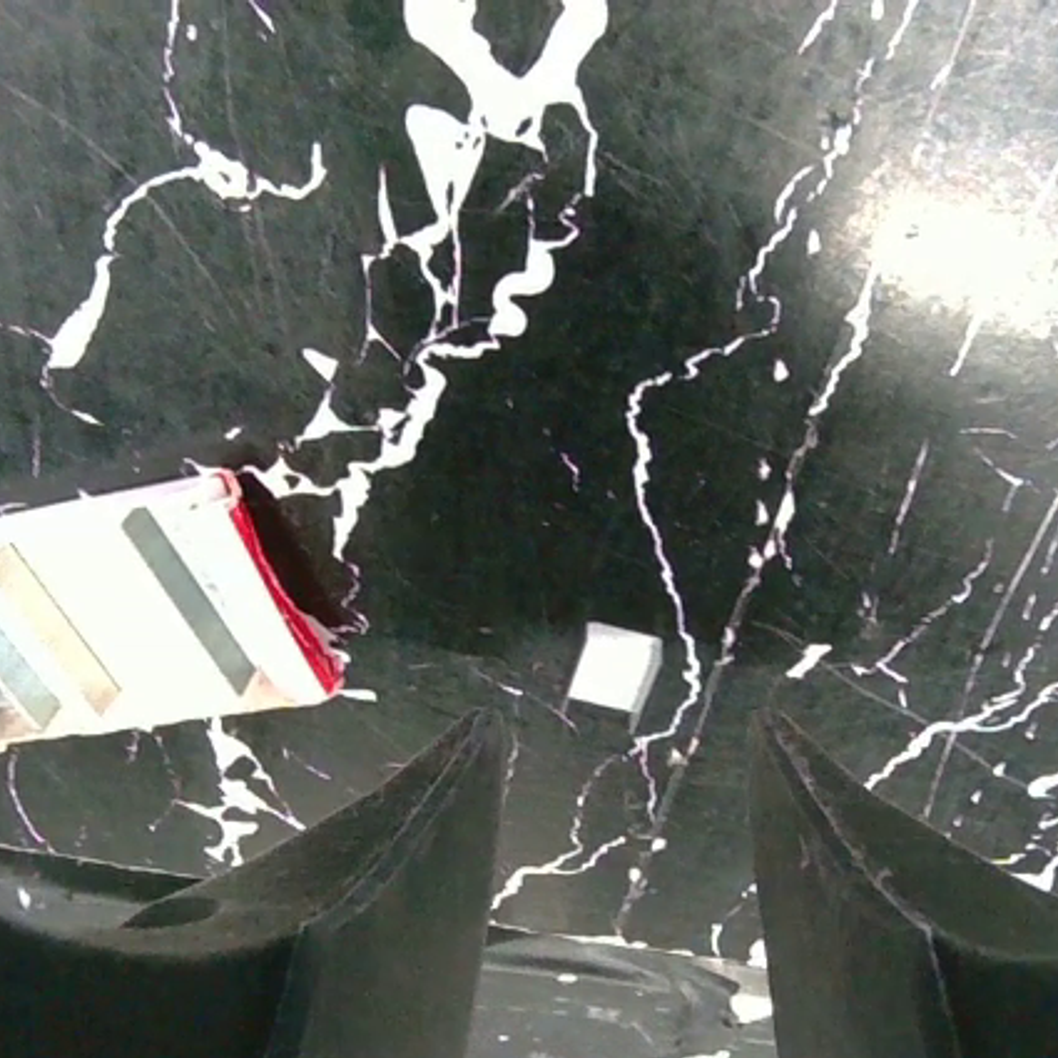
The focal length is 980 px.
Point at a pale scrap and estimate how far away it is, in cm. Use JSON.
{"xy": [616, 668], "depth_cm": 16.4}
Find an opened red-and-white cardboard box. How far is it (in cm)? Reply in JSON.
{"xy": [85, 611], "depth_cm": 15.8}
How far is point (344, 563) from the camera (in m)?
0.153
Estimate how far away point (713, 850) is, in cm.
19.4
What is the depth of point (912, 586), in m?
0.151
